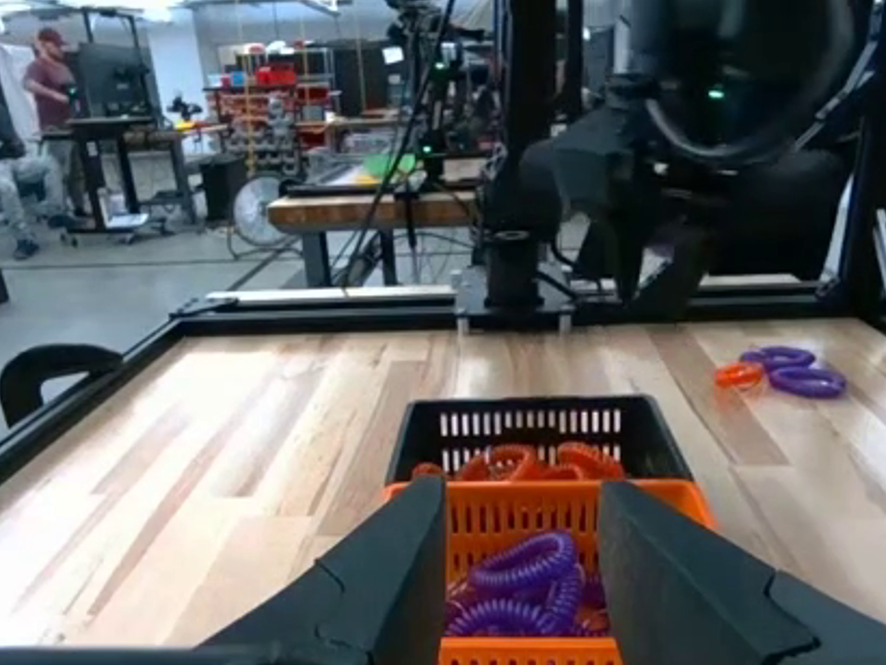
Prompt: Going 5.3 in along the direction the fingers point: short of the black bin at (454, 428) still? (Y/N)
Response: Y

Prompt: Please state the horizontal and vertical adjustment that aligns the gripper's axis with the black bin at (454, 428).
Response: Move the gripper 0.9 in left and 4.9 in down.

